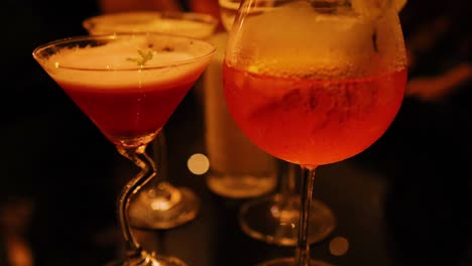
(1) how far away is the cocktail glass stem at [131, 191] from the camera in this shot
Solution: 50.8 cm
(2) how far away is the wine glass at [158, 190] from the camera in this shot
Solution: 60.4 cm
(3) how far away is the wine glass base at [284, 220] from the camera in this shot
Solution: 57.1 cm
